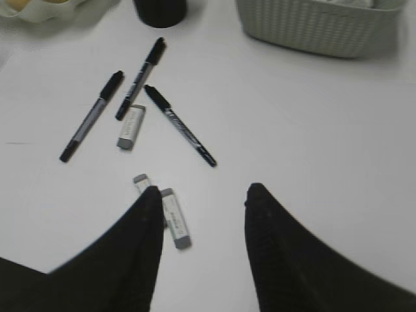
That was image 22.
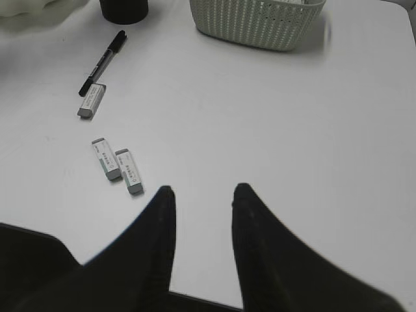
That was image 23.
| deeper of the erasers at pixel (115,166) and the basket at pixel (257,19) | basket |
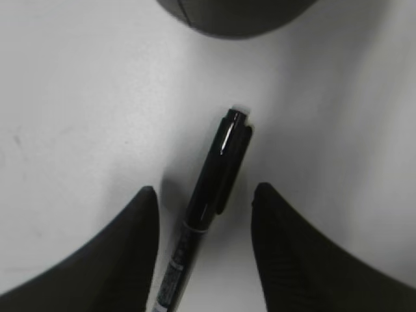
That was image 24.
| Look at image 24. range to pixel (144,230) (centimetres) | 9.9 |
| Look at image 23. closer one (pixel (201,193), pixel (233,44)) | pixel (201,193) |
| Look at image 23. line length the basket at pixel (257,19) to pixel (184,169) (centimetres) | 24.3 |
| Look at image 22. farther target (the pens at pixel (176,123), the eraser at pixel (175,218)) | pens |
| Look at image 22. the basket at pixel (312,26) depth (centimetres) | 38.3 |
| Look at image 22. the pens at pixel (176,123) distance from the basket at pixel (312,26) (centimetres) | 19.9 |
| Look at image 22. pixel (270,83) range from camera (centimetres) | 40.9 |
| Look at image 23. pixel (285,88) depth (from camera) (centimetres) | 46.2 |
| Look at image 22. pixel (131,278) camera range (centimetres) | 7.4 |
